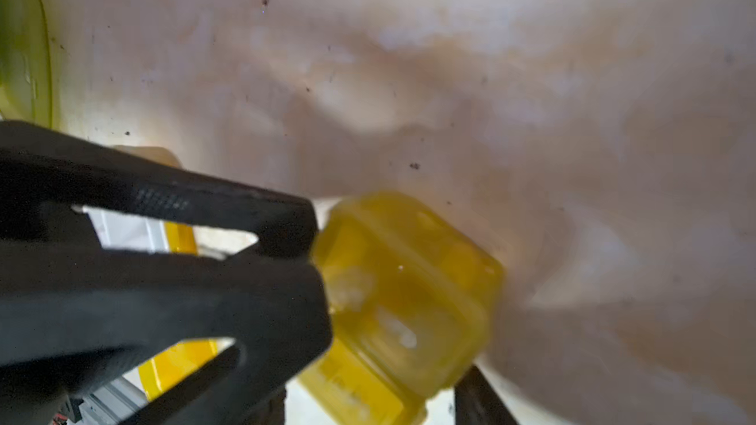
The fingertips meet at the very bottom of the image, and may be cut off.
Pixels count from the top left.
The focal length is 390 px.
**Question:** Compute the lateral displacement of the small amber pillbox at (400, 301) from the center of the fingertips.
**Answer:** Right: 0.008 metres.

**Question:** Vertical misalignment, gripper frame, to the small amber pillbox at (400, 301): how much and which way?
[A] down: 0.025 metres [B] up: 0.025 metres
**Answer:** B

